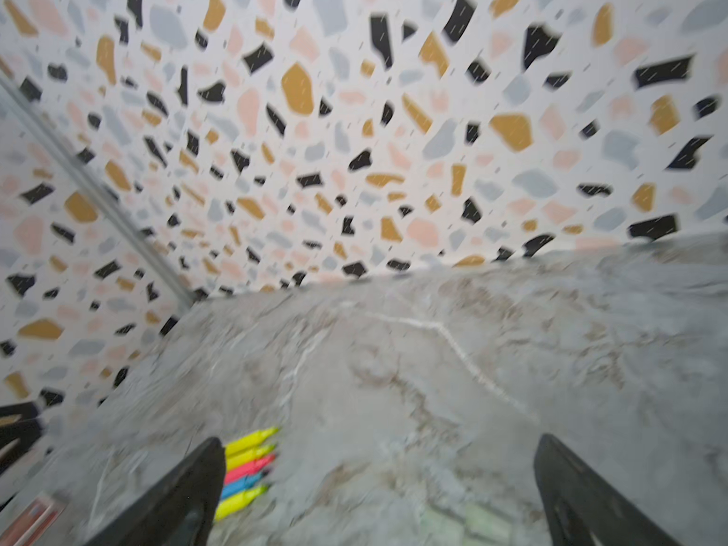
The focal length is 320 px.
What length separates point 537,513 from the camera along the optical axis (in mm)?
258

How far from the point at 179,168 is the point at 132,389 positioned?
43.1 centimetres

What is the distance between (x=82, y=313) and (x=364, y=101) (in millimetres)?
743

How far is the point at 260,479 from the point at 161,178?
59.7 cm

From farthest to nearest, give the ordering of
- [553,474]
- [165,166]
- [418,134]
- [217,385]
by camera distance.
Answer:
1. [165,166]
2. [217,385]
3. [418,134]
4. [553,474]

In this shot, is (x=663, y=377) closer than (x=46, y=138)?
Yes

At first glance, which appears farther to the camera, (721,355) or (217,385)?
(217,385)

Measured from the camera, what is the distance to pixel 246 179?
0.62 meters

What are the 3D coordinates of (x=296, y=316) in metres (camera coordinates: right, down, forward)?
(-0.133, 0.080, 0.636)

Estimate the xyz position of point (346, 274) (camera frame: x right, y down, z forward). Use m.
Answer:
(-0.036, 0.004, 0.692)

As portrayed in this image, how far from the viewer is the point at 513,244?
0.52 meters

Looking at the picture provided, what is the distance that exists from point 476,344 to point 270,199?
461mm

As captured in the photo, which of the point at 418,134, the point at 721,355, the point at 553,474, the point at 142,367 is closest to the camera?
the point at 553,474

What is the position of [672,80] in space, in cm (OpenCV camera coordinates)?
(35.2, -20.5, 33.9)

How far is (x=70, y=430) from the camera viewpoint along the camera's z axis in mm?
689

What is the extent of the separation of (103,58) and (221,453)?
0.73 m

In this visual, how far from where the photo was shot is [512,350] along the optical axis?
1.254 feet

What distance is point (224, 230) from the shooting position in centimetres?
73.0

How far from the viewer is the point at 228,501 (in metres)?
0.38

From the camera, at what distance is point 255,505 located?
1.221 ft

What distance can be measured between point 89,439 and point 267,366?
358 mm

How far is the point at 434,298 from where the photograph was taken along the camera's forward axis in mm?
510

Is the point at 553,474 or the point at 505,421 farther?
the point at 505,421
